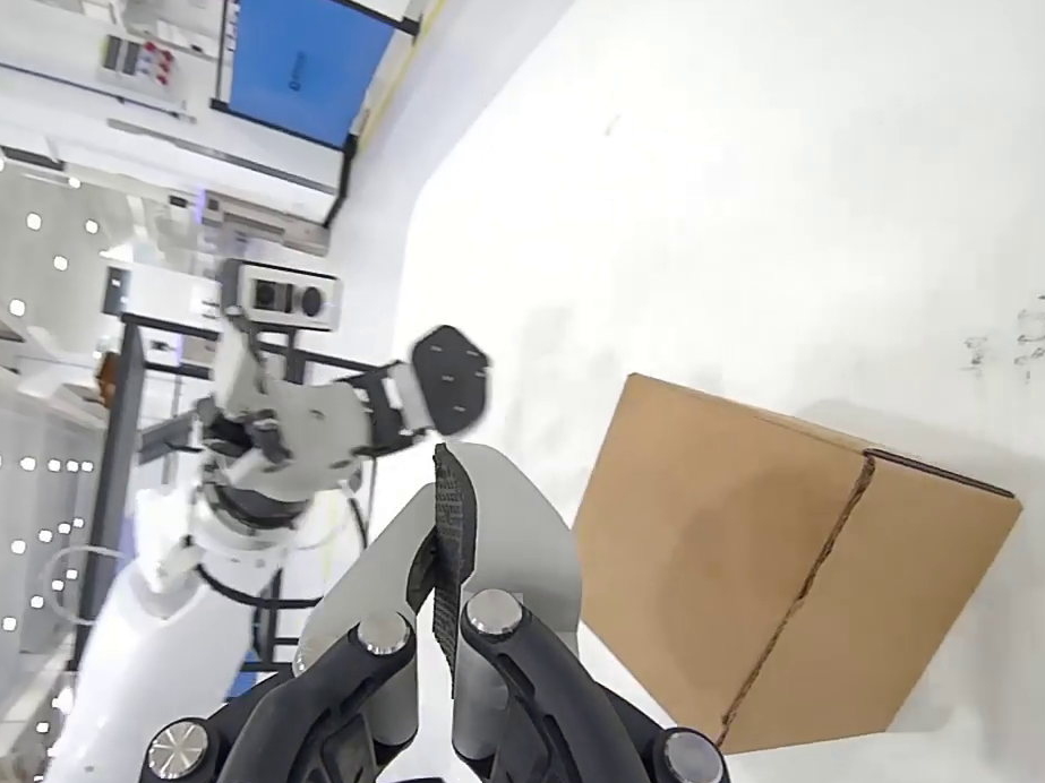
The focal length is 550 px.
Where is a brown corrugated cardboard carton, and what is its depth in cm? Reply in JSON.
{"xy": [776, 574], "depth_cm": 12.5}
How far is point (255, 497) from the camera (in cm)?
29.3
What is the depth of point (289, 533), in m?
0.33
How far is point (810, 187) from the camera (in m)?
0.21
